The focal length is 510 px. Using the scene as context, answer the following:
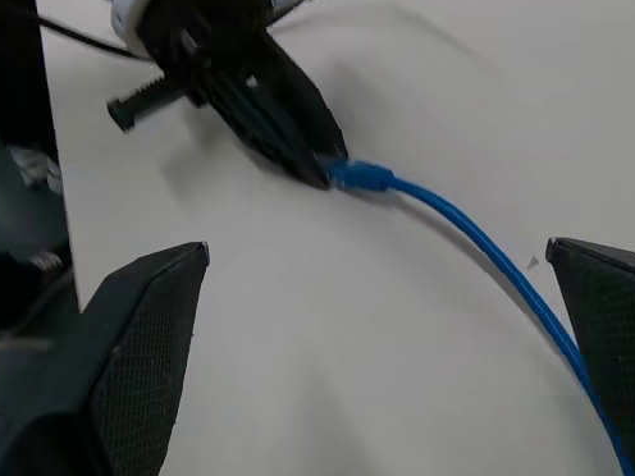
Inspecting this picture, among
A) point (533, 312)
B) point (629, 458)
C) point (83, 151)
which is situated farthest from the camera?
point (83, 151)

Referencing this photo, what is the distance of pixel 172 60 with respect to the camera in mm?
227

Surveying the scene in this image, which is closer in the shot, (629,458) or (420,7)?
(629,458)

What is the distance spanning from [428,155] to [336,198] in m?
0.047

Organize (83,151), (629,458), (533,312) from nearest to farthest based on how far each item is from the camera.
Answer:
(629,458) < (533,312) < (83,151)

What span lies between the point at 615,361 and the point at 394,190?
14.7cm

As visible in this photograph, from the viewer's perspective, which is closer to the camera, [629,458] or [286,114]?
[629,458]

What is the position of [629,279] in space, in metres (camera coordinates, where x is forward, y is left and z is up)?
(0.076, -0.047, -0.006)

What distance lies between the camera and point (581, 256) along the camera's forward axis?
9.1 centimetres

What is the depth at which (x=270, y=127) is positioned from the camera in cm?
23.0

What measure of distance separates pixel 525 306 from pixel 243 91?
14.9 cm

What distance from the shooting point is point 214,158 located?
0.835 feet

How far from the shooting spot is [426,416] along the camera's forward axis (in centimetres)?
16.3

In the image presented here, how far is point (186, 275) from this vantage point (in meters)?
0.092

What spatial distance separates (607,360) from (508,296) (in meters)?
0.103

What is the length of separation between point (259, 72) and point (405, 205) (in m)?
0.090

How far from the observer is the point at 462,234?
0.660 ft

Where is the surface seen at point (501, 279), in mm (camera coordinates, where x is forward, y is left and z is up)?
(188, -68, -16)

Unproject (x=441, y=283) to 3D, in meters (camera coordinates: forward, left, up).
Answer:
(0.191, -0.047, -0.017)

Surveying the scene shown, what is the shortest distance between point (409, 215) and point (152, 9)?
14.1cm

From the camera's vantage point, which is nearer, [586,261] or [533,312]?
[586,261]

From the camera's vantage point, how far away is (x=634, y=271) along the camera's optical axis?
0.076 m

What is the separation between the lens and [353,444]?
162 millimetres
